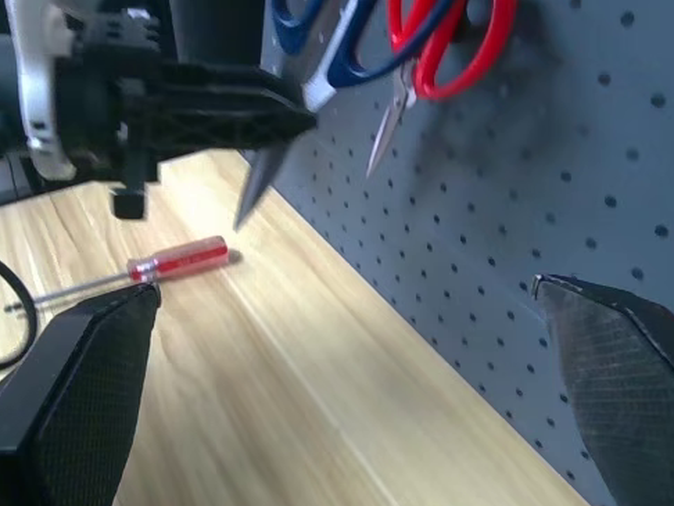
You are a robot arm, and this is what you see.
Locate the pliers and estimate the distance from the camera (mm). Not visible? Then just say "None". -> None
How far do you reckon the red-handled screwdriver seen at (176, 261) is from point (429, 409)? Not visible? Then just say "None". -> It comes to 237mm.
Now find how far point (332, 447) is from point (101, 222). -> roughly 323mm
